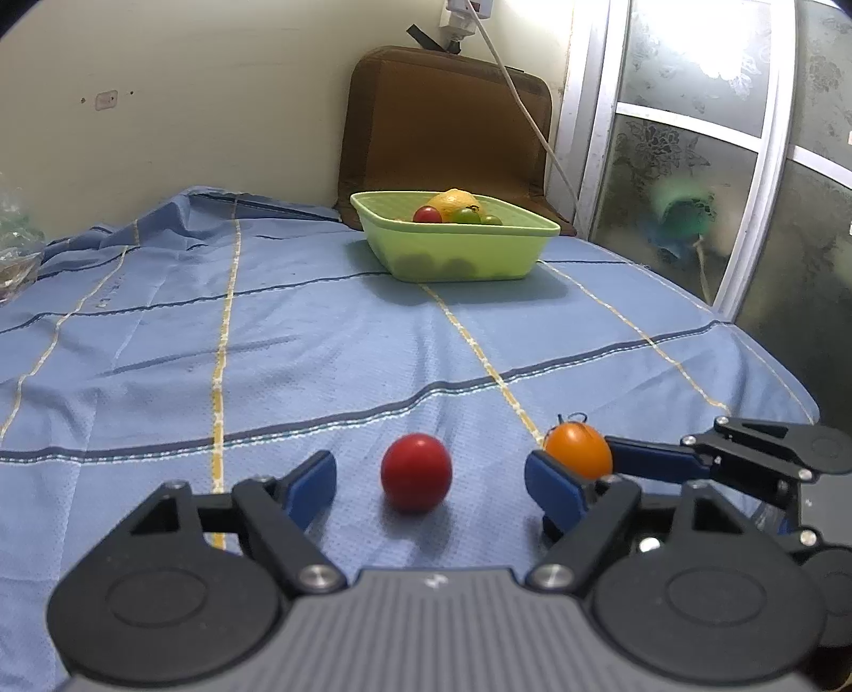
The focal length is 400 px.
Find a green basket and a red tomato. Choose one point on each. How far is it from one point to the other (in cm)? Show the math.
Green basket: pixel (458, 250), depth ~ 30.4 cm
Red tomato: pixel (415, 471), depth ~ 13.7 cm
Offset in the image plane ~ 13.1 cm
Depth offset = 30.4 - 13.7 = 16.7 cm
Distance = sqrt(offset in the image plane**2 + depth offset**2) = sqrt(13.1**2 + 16.7**2) = 21.2 cm
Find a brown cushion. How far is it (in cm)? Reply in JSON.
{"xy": [448, 117], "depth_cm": 51.3}
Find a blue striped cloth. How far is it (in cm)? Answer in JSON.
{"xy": [319, 340], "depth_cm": 23.2}
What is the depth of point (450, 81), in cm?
47.6
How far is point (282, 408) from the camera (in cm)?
18.3
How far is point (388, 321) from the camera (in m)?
0.261
